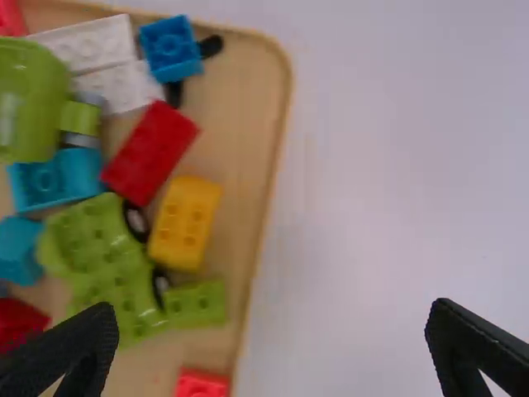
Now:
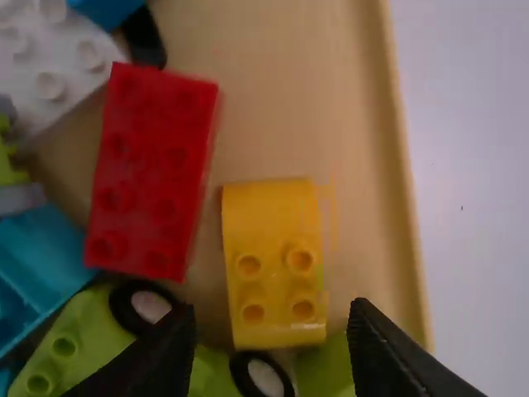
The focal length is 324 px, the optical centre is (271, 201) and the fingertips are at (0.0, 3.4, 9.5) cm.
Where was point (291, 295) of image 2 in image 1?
[186, 232]
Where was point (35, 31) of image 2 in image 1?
[130, 73]
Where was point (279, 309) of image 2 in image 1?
[177, 237]
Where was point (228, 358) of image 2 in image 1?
[150, 267]
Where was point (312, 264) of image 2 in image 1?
[202, 220]
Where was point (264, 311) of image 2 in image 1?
[170, 235]
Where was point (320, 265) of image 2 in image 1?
[206, 222]
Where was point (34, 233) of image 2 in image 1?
[85, 158]
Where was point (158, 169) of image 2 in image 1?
[153, 150]
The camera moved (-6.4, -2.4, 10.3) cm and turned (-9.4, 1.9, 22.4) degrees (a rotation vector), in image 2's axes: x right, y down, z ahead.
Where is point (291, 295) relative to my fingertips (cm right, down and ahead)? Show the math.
In image 1: (186, 232)
Lens distortion: small
With the camera's turn undone = (186, 232) rotated by (9.4, -1.9, -22.4) degrees = (184, 212)
Parallax in x = 184 − 291 = -107 px
Pixels from centre = 184 − 271 = -87 px
Depth = (focal length × move right − pixels from centre × move ahead) ÷ parallax = (324 × (-6.4) − (-87) × 10.3) ÷ (-107) = (-2073.6 − (-896.1)) ÷ (-107) = -1177.5 ÷ (-107) = 11.0 cm
Right of the camera = (x − centre x) × depth ÷ focal length = (291 − 271) × 11.0 ÷ 324 = 0.7 cm
Down from the camera = (y − centre y) × depth ÷ focal length = (295 − 201) × 11.0 ÷ 324 = 3.2 cm
From the fingertips = (right, down, depth) − fingertips = (0.7, 3.2, 11.0) − (0.0, 3.4, 9.5) = (0.7, -0.2, 1.5) cm
Is that point where the fingertips would close? maybe
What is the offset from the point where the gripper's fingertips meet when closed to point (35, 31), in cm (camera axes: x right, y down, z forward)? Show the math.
In image 1: (130, 73)
Lens distortion: small
With the camera's turn undone = (130, 73) rotated by (9.4, -1.9, -22.4) degrees = (55, 79)
Parallax in y = 79 − 31 = 48 px
Pixels from centre = 79 − 201 = -122 px
Depth = (focal length × move down − pixels from centre × move ahead) ÷ parallax = (324 × (-2.4) − (-122) × 10.3) ÷ 48 = (-777.6 − (-1256.6)) ÷ 48 = 479 ÷ 48 = 10.0 cm
Right of the camera = (x − centre x) × depth ÷ focal length = (35 − 271) × 10.0 ÷ 324 = -7.3 cm
Down from the camera = (y − centre y) × depth ÷ focal length = (31 − 201) × 10.0 ÷ 324 = -5.2 cm
From the fingertips = (right, down, depth) − fingertips = (-7.3, -5.2, 10.0) − (0.0, 3.4, 9.5) = (-7.3, -8.6, 0.5) cm
Is that point where the fingertips would close? no
